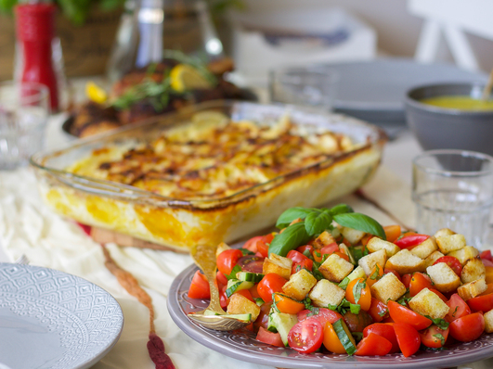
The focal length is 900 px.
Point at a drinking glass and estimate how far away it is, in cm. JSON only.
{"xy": [455, 192], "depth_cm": 88.2}
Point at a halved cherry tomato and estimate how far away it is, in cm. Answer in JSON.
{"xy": [408, 316], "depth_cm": 64.7}
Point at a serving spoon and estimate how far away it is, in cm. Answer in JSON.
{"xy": [214, 305], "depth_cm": 68.8}
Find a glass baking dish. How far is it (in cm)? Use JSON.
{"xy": [201, 209], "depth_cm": 80.7}
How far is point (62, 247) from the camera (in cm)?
88.9
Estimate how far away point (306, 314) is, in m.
0.663
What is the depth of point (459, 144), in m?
1.021
